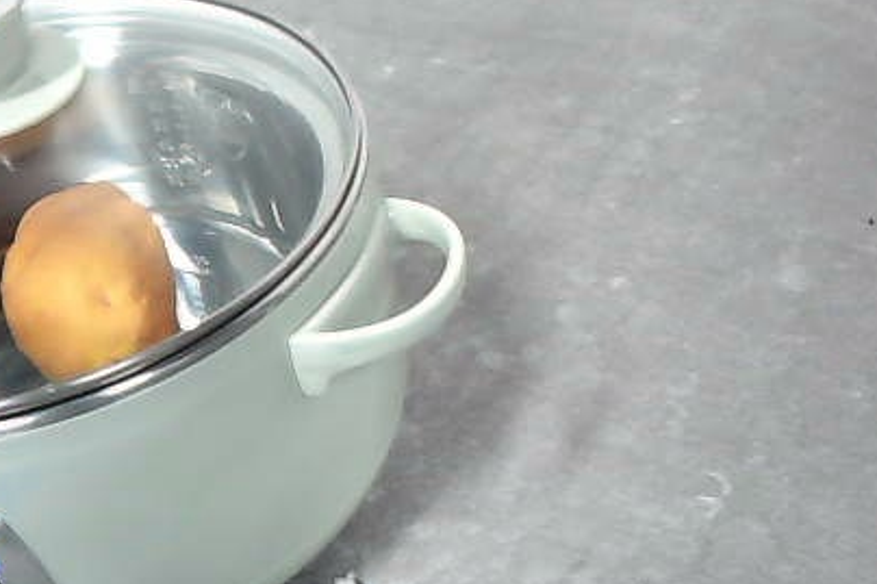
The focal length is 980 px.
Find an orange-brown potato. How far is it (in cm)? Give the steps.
Location: (90, 281)
Opposite edges: (3, 306), (166, 252)
Size in the image = √((166 - 3)² + (306 - 252)²) = 172 px
True size ≈ 6.1 cm
Distance = focal length · true size / size in the image = 980 · 6.1 / 172 = 34.8 cm
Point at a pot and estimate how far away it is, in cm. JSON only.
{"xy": [187, 485], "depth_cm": 28.4}
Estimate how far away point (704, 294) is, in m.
0.445
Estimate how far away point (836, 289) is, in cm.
43.4
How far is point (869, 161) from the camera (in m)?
0.491
